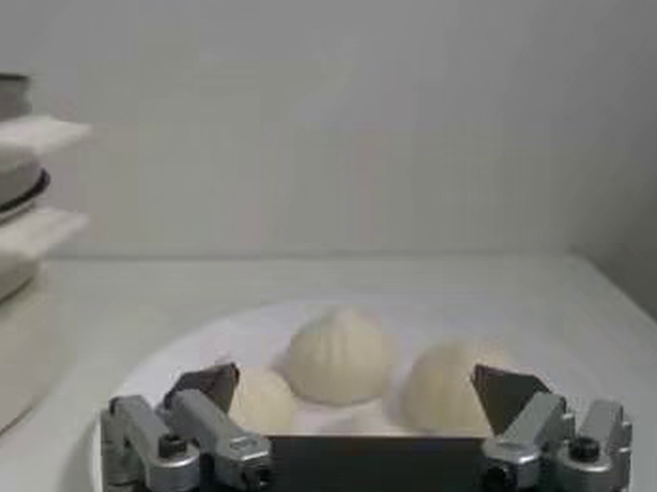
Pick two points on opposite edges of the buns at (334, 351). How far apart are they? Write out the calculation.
Physical size ≈ 6.6 cm
Opposite edges: (316, 320), (364, 402)
Size in the image = sqrt((364 - 316)^2 + (402 - 320)^2) = 95 px
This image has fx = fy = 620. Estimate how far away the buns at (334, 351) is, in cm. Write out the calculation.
Depth = focal length * physical size / size in the image = 620 * 6.6 / 95 = 43.1 cm
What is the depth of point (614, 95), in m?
0.660
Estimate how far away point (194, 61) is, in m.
0.641
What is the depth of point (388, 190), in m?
0.689
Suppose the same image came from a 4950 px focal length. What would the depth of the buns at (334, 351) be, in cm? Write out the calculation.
Depth = focal length * physical size / size in the image = 4950 * 6.6 / 95 = 343.9 cm
